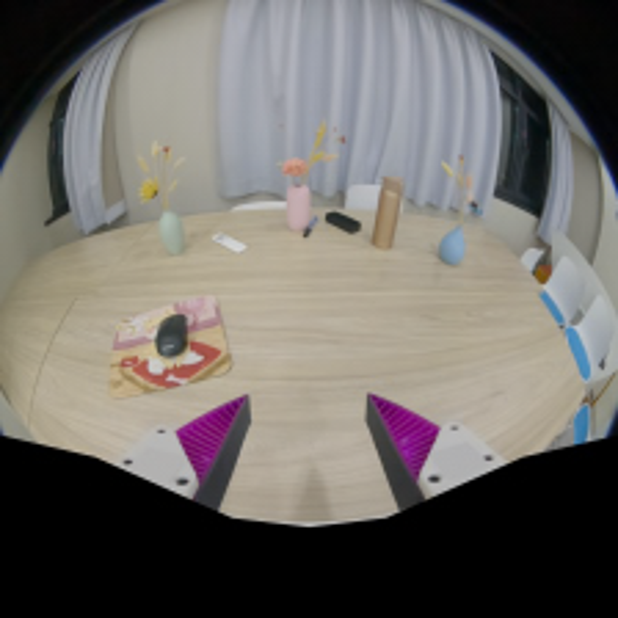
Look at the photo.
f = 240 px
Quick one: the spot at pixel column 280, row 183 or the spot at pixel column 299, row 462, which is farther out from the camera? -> spot at pixel column 280, row 183
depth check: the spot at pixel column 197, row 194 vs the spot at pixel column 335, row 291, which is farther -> spot at pixel column 197, row 194
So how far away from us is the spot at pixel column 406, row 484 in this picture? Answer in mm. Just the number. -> 69
